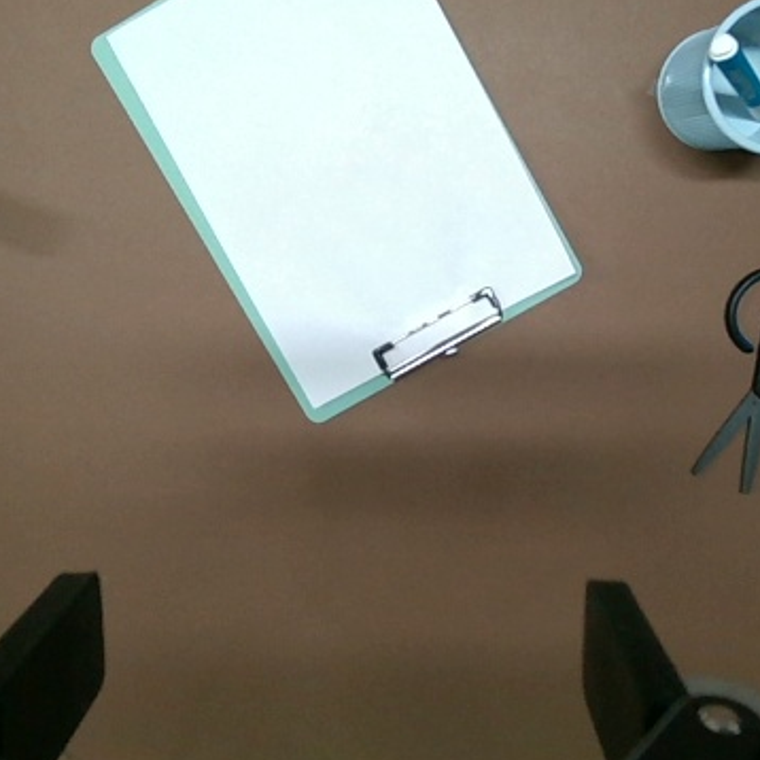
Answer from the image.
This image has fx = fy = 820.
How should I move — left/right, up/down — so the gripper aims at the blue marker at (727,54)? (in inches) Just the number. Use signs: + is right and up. 7.5, 6.3
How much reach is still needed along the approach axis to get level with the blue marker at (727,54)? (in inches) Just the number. 11.9
